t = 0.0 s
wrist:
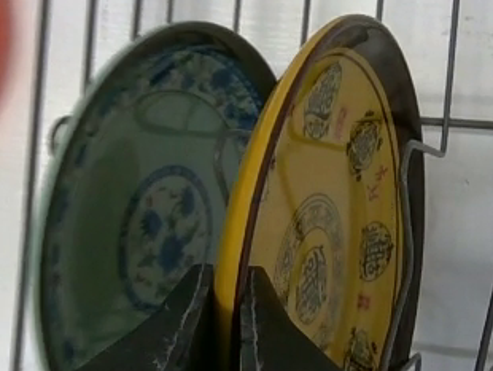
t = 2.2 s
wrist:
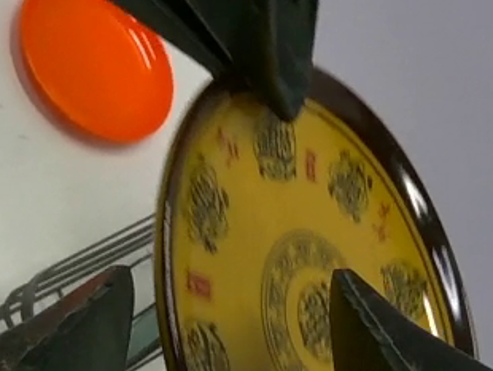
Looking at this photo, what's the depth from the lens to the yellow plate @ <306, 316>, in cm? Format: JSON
{"answer_cm": 17.5}
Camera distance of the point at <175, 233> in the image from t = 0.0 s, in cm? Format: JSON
{"answer_cm": 21.5}
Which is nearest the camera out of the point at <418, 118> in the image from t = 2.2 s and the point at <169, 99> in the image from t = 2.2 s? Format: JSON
{"answer": "point at <169, 99> in the image from t = 2.2 s"}
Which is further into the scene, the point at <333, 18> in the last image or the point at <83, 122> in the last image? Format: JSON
{"answer": "point at <333, 18> in the last image"}
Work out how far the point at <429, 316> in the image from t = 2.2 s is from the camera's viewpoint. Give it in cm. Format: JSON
{"answer_cm": 22.2}
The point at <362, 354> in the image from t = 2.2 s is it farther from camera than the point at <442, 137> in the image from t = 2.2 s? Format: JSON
{"answer": false}
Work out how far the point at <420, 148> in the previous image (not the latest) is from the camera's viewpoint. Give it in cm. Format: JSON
{"answer_cm": 23.0}
